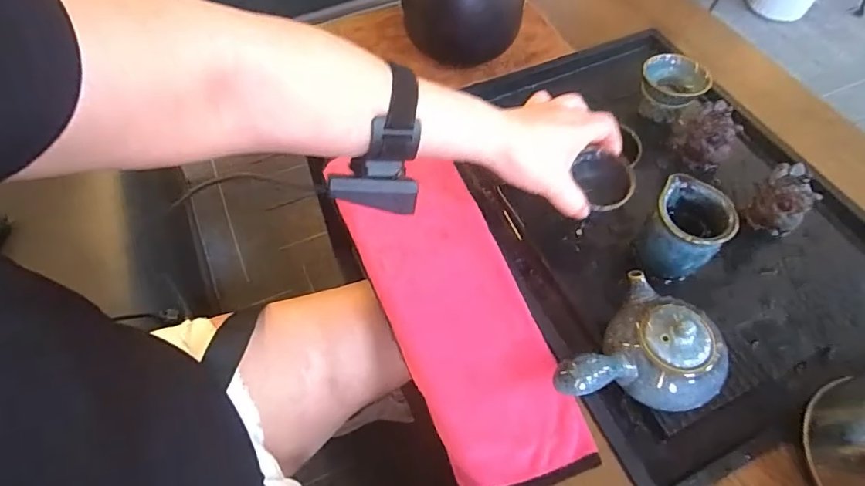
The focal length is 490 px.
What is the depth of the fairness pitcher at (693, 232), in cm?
46.1
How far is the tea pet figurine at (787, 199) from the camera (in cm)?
49.1
